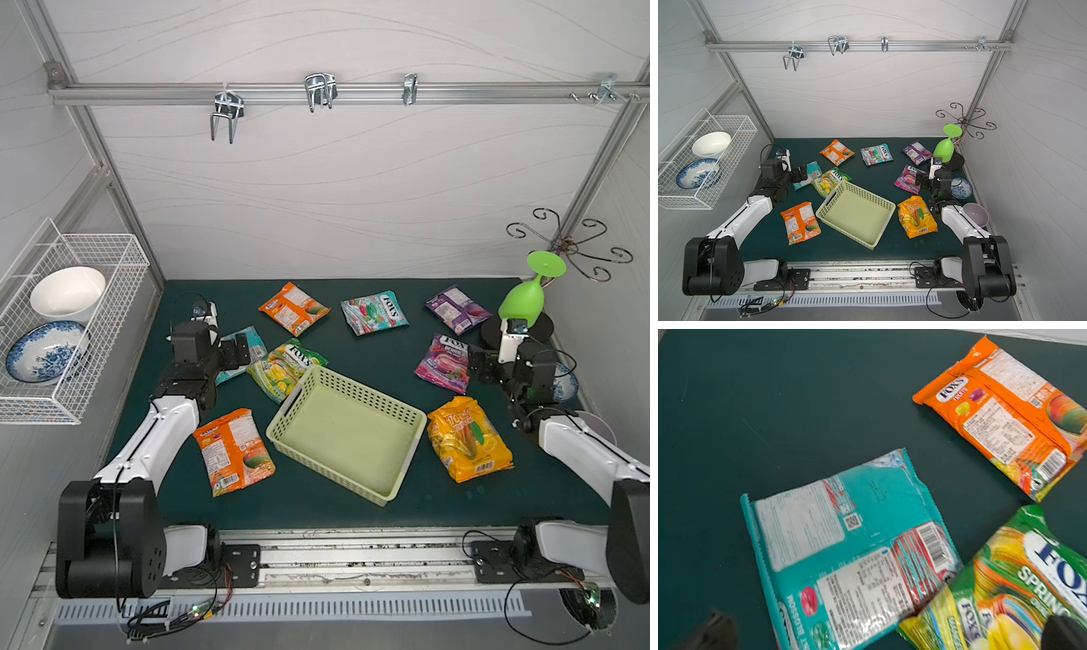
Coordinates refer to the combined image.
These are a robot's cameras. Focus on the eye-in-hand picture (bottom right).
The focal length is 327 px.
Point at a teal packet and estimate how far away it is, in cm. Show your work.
Pixel: (847, 562)
Endpoints: (765, 597), (951, 541)
Apparent span = √((951 - 765)² + (597 - 541)²) = 194 px
Physical span ≈ 14.6 cm
Distance from the camera = focal length · physical span / apparent span = 327 · 14.6 / 194 = 24.6 cm
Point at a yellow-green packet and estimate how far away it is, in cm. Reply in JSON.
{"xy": [1033, 611], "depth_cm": 23.9}
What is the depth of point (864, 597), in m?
0.235
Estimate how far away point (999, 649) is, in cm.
22.8
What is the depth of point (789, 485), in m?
0.298
